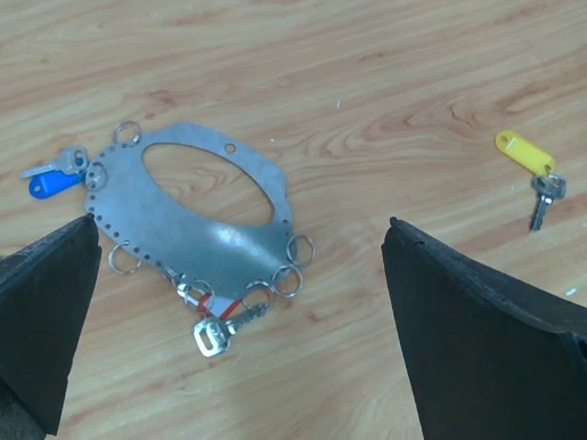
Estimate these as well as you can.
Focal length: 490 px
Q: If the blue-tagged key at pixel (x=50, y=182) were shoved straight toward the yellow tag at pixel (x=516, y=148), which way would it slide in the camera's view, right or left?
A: right
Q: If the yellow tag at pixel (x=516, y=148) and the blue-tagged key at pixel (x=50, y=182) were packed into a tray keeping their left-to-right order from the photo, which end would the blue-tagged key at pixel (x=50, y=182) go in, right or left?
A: left
